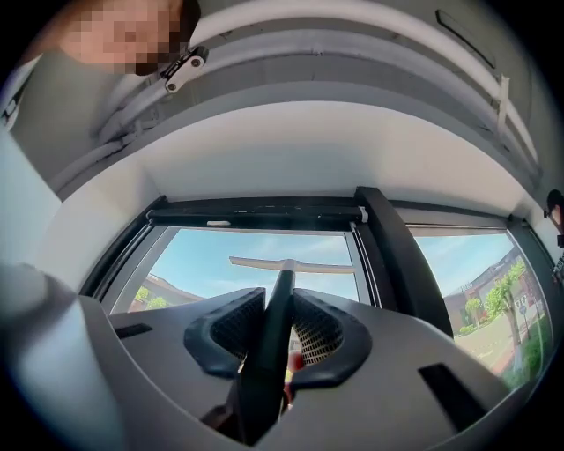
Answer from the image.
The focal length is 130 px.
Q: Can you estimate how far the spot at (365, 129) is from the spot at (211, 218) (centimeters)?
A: I'd say 52.2cm.
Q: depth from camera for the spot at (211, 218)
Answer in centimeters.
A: About 38.9cm from the camera.
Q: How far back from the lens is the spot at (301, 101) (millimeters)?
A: It's 268mm away.
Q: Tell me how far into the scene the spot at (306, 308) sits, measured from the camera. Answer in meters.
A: It's roughly 0.083m from the lens.
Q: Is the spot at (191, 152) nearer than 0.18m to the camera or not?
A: nope
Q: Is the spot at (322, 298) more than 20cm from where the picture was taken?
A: nope
